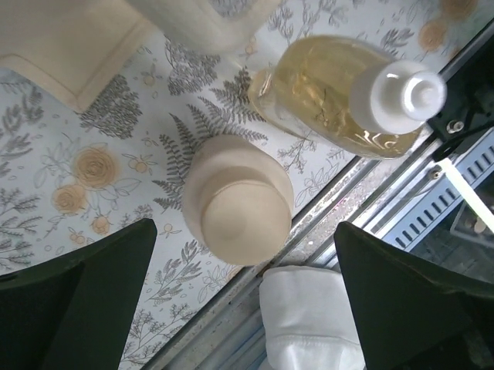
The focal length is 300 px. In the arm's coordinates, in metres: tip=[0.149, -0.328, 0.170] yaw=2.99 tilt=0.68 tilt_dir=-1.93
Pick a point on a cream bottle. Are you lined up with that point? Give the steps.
Cream bottle: pixel (240, 200)
Going straight down, the gripper lands at: (241, 225)
Gap right in the image ≈ 0.000 m
Gap up in the image ≈ 0.012 m
Image right, in the arm's axes = (cos(yaw), sin(yaw)) = (cos(2.99), sin(2.99)) = (-0.989, 0.151)
Image up, in the arm's axes = (-sin(yaw), cos(yaw)) = (-0.151, -0.989)
Move = gap right * image right + gap up * image up = 0.000 * (-0.989, 0.151) + 0.012 * (-0.151, -0.989) = (-0.002, -0.012) m
Goal = tip + move = (0.149, -0.328) + (-0.002, -0.012) = (0.147, -0.340) m
Length of the move = sqrt((-0.002)^2 + (-0.012)^2) = 0.012 m
Lined up (within 0.02 m)? 0.012 < 0.02, so yes
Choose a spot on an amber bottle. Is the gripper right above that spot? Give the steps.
Amber bottle: pixel (347, 85)
Going straight down, the gripper lands at: (241, 225)
Gap right in the image ≈ 0.047 m
Gap up in the image ≈ 0.067 m
Image right, in the arm's axes = (cos(yaw), sin(yaw)) = (cos(2.99), sin(2.99)) = (-0.989, 0.151)
Image up, in the arm's axes = (-sin(yaw), cos(yaw)) = (-0.151, -0.989)
Move = gap right * image right + gap up * image up = 0.047 * (-0.989, 0.151) + 0.067 * (-0.151, -0.989) = (-0.057, -0.059) m
Goal = tip + move = (0.149, -0.328) + (-0.057, -0.059) = (0.092, -0.387) m
Length of the move = sqrt((-0.057)^2 + (-0.059)^2) = 0.082 m
Lined up (within 0.02 m)? 0.082 >= 0.02, so no
